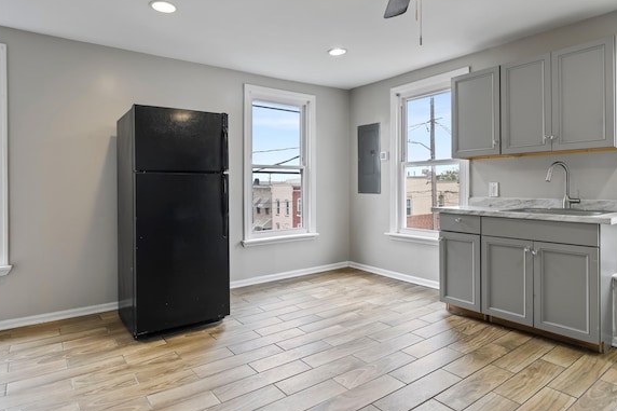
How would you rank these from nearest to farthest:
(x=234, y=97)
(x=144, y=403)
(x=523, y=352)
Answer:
(x=144, y=403) < (x=523, y=352) < (x=234, y=97)

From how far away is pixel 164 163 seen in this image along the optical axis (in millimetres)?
2854

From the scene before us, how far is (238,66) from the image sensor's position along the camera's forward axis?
4.01 metres

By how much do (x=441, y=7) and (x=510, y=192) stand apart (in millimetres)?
1719

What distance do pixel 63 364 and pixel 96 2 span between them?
7.93ft

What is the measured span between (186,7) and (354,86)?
8.94 feet

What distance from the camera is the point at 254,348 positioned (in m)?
2.67

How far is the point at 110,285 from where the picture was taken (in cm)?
345

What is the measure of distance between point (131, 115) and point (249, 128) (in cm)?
161

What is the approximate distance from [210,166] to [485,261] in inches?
91.6

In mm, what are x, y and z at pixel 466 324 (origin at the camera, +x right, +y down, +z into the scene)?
(1276, 960, 3161)

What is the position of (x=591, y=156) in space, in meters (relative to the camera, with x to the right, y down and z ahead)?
(2.15, -0.37, 3.00)

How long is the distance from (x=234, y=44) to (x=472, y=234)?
2.62 m

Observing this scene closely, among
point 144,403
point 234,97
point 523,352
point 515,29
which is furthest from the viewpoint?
point 234,97

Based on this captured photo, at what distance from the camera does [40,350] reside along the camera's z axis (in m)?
2.60

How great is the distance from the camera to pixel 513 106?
3.14 meters

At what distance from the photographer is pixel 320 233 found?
4.96m

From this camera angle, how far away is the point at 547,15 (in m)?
2.93

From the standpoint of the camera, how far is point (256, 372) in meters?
2.33

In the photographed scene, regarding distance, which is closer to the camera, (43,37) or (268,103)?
(43,37)

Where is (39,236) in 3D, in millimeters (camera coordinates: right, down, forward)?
(-2227, 258, 3097)

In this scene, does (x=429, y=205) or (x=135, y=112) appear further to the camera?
(x=429, y=205)

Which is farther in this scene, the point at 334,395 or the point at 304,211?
the point at 304,211
